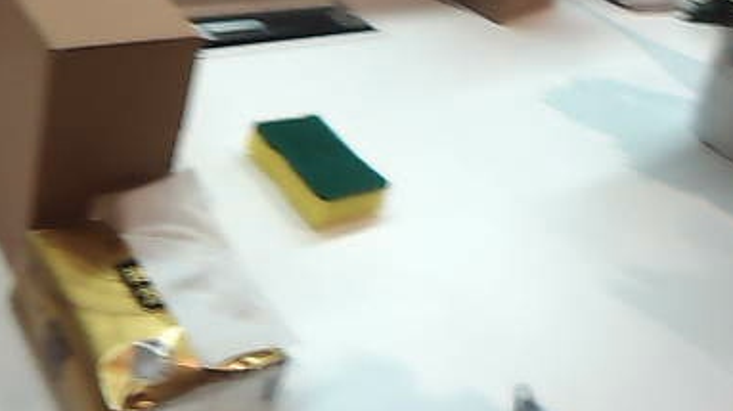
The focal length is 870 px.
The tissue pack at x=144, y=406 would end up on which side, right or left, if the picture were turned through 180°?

right

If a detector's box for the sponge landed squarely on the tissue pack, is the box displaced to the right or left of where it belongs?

left

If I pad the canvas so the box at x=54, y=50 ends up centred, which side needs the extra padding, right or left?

left

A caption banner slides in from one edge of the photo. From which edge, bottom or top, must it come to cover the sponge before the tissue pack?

top

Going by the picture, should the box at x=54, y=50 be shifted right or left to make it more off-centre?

left

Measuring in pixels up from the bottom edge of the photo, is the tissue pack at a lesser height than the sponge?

yes

